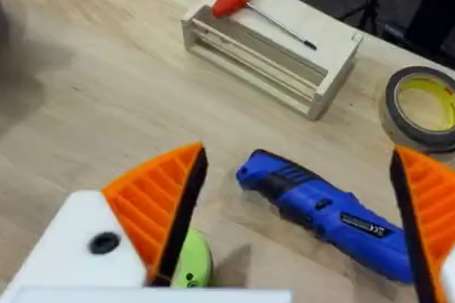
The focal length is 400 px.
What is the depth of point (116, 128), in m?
0.435
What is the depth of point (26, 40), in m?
0.474
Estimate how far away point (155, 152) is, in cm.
42.7
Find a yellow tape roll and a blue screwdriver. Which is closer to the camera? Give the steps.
Yellow tape roll: at (429, 105), depth ≈ 50.2 cm
Blue screwdriver: at (326, 216), depth ≈ 37.6 cm
Depths: 37.6 < 50.2
Closer to the camera: blue screwdriver
